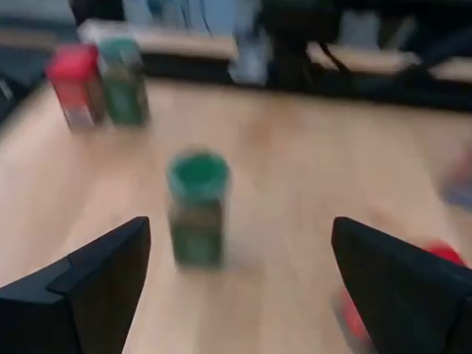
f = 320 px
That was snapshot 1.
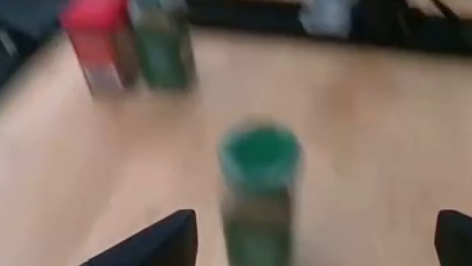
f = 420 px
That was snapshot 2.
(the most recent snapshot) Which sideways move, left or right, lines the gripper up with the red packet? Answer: left
